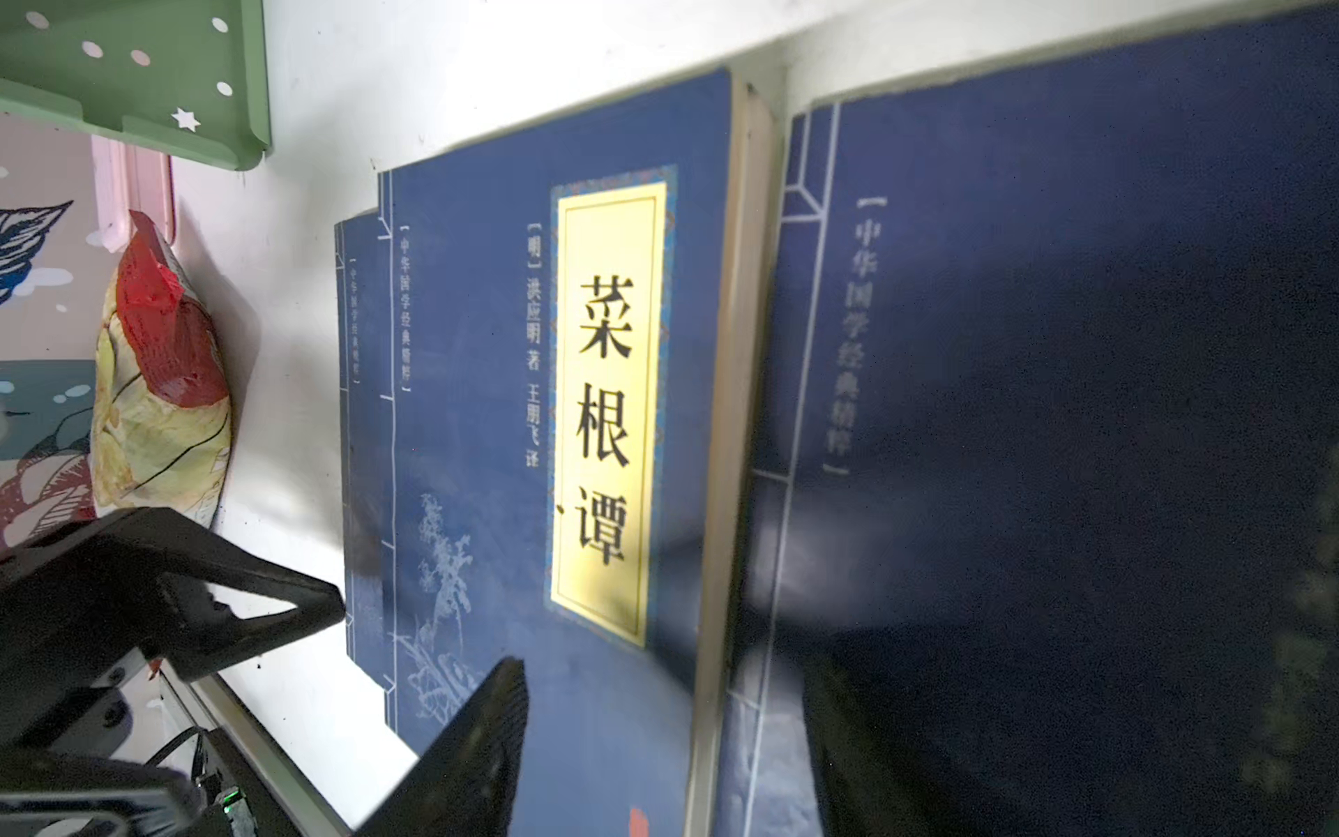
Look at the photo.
I'm curious how long the yellow label is. -> 93 mm
Give the depth of the yellow label relative to the camera. -> 100 mm
